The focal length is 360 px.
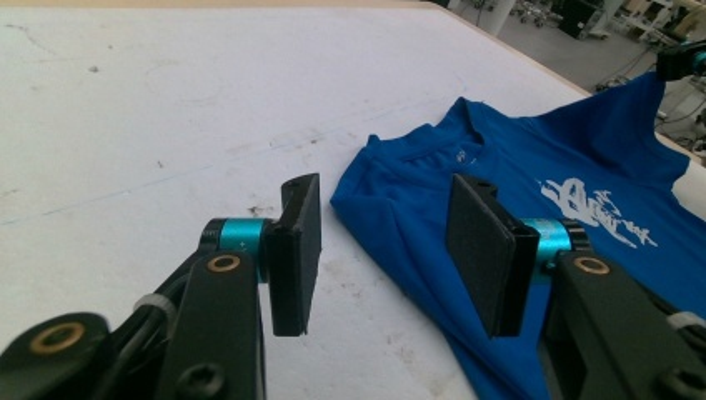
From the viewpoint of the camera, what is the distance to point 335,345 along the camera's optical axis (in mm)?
148

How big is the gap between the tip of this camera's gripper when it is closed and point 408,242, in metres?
0.077

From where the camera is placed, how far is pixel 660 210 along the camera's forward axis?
30.7cm

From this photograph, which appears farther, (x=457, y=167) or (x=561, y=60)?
(x=561, y=60)

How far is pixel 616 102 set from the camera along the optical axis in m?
0.326

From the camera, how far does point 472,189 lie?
0.324ft

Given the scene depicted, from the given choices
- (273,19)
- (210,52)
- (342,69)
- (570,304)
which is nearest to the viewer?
(570,304)

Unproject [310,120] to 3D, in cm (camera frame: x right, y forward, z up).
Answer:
(-3.0, 26.3, 5.7)

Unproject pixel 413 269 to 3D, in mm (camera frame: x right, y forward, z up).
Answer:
(31, 177, -34)

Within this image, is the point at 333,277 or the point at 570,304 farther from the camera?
the point at 333,277

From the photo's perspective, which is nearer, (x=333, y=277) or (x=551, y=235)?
(x=551, y=235)

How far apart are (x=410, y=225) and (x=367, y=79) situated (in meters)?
0.201

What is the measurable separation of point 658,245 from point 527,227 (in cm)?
27.4

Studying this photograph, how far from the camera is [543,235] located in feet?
0.259

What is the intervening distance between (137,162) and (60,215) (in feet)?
0.147

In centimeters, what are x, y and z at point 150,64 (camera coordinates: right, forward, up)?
(-14.4, 25.7, 9.6)

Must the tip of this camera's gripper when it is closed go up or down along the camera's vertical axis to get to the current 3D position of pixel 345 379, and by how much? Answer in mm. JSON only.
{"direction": "down", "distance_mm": 64}

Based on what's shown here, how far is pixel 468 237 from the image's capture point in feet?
0.321

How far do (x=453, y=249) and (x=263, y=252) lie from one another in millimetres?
61

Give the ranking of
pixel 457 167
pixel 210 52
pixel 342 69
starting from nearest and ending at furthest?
pixel 457 167, pixel 210 52, pixel 342 69

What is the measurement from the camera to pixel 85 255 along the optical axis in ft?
0.473

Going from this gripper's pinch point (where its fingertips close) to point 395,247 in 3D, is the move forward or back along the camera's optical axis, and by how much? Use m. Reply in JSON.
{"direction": "forward", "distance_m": 0.070}

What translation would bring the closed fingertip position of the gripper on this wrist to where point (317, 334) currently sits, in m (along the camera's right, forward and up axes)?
(-0.025, 0.037, -0.050)

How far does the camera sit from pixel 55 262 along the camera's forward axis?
5.47 inches

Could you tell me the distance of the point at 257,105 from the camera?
0.257 m

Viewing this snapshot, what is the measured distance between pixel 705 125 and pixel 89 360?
13.243 feet

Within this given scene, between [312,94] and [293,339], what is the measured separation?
0.204m
